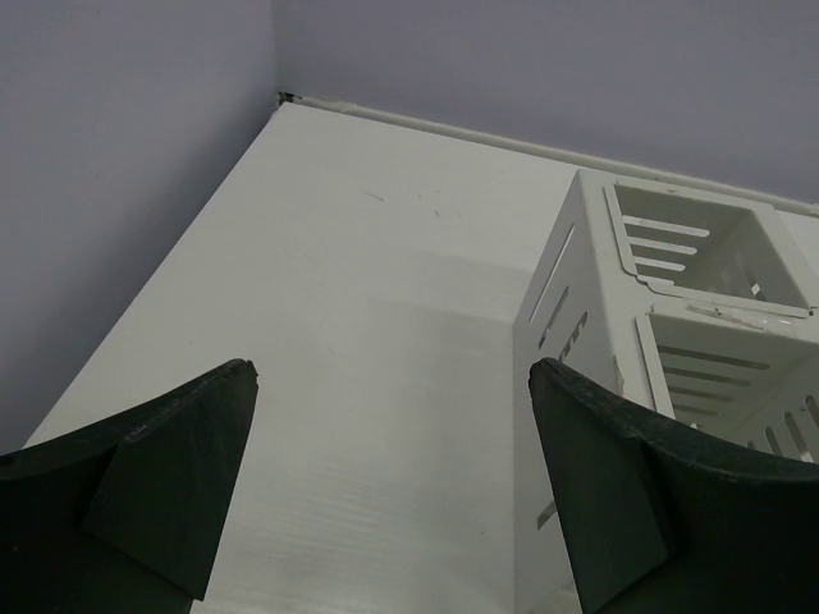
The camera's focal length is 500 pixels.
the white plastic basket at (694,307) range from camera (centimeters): 19.6
